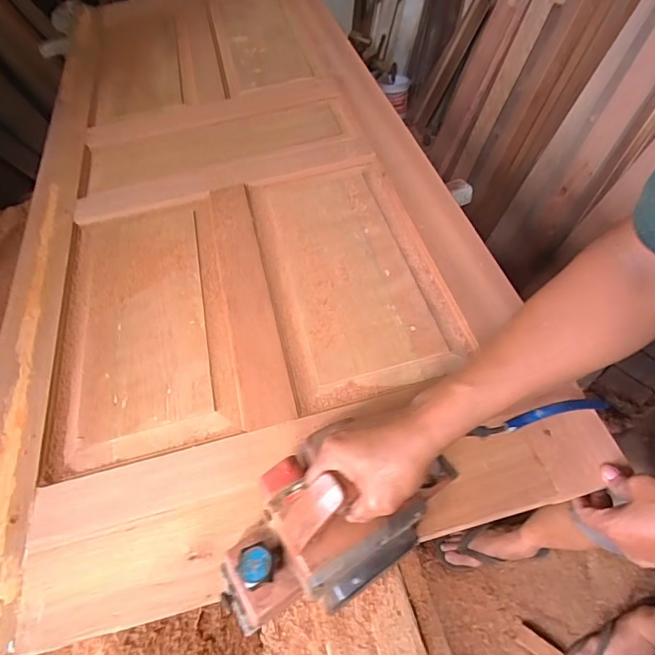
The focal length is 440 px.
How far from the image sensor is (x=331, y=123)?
1.043m

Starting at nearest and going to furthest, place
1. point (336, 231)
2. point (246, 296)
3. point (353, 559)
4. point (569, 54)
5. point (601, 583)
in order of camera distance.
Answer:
point (353, 559) → point (246, 296) → point (336, 231) → point (601, 583) → point (569, 54)

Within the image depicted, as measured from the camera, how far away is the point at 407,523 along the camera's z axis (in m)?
0.464

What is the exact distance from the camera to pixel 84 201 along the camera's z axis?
36.52 inches

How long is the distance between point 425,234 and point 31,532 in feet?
2.355

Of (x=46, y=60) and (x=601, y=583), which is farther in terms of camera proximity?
(x=46, y=60)

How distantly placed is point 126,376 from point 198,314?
0.144 meters

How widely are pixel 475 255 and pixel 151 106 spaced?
92.6 centimetres

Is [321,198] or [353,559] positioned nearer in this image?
[353,559]

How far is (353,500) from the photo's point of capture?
410 millimetres

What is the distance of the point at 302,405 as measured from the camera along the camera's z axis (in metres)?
0.622

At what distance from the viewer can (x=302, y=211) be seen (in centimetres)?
84.8

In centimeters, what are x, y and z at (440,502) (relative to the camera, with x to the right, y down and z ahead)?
(13.4, 20.6, 53.1)

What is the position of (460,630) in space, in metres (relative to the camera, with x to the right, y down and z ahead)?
(0.310, 0.707, 1.051)

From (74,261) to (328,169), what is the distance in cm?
52.8

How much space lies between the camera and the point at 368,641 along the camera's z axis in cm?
50.3

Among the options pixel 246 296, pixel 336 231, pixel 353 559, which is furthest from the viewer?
pixel 336 231

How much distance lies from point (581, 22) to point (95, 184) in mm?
1319

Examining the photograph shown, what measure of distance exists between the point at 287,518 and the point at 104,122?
3.656 ft

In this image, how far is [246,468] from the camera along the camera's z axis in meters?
0.578

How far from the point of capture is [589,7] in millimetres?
1171

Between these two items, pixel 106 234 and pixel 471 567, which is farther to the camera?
pixel 471 567

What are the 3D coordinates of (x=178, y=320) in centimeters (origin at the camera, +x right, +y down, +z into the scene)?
(-24.2, -1.2, 72.5)
